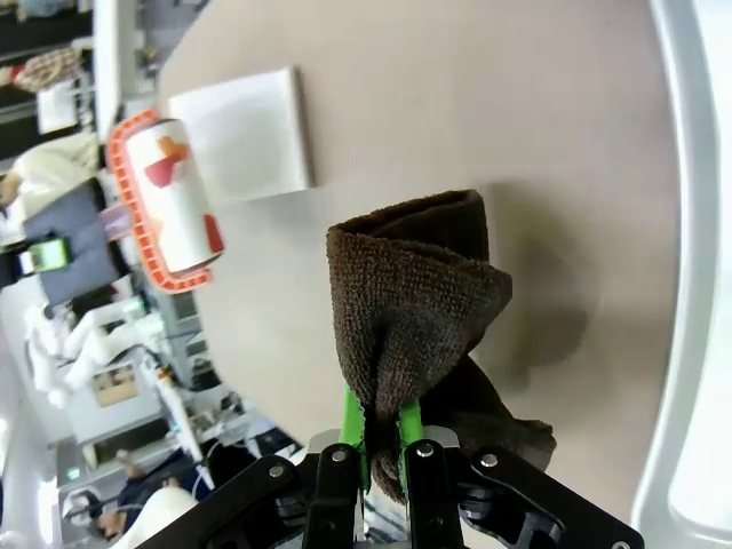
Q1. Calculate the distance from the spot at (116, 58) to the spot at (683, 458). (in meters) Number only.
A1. 1.734

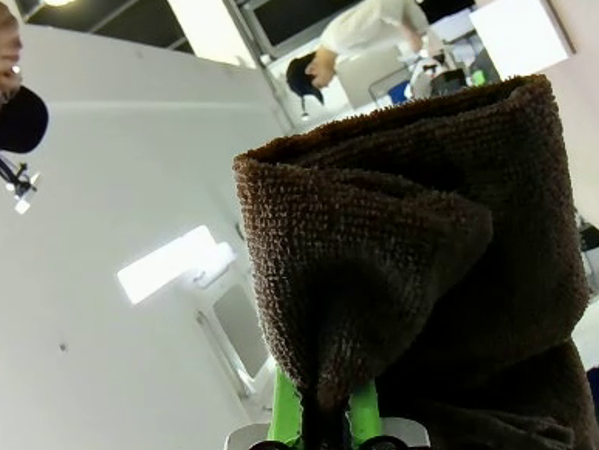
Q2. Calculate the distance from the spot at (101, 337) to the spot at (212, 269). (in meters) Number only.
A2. 1.100

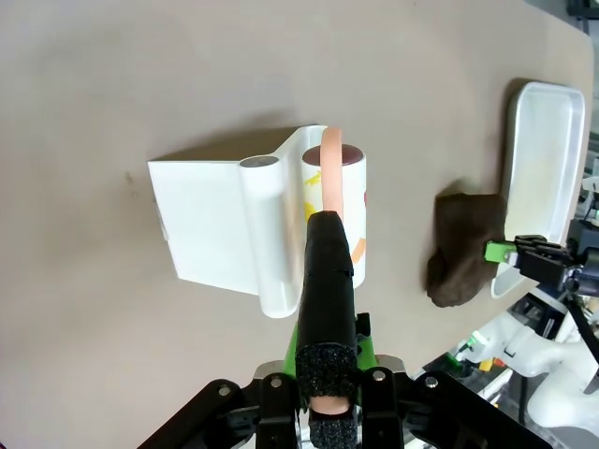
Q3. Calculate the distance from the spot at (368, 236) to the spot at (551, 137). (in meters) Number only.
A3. 0.425

